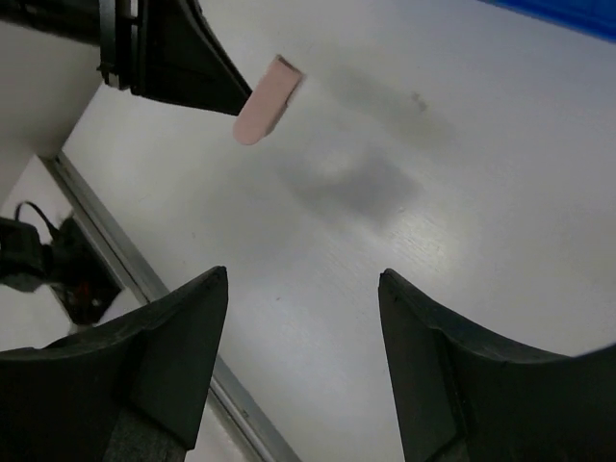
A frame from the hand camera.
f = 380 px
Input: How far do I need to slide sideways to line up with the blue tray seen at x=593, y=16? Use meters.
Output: 0.255 m to the right.
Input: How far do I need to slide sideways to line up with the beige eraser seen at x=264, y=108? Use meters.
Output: 0.033 m to the left.
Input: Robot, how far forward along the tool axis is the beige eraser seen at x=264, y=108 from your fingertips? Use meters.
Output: Around 0.157 m.
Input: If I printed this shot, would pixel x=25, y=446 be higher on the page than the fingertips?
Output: No.
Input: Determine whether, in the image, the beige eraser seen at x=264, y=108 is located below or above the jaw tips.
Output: Above.
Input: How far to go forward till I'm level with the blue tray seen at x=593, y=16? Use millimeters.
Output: Around 286 mm.
